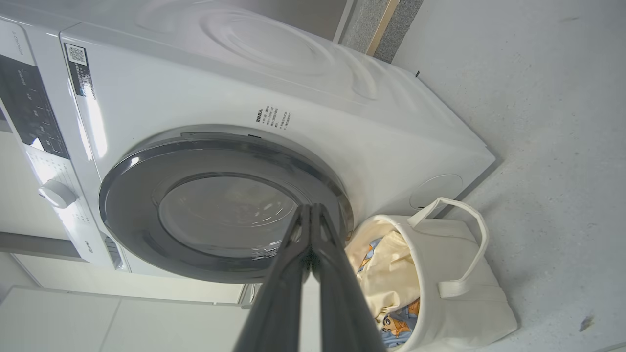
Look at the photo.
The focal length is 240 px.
depth to pixel column 577, row 288 - 33.4 centimetres.
farther item, pixel column 546, row 229 vs pixel column 447, row 213 - Pixel column 447, row 213.
distant one of pixel column 288, row 113, pixel column 535, row 192 - Pixel column 535, row 192.
pixel column 287, row 76 distance from viewpoint - 38.0 centimetres.
spatial distance pixel column 535, row 192 to pixel column 306, row 76 - 45.2 centimetres.
distance from camera to pixel column 306, row 76 - 40.8 centimetres.
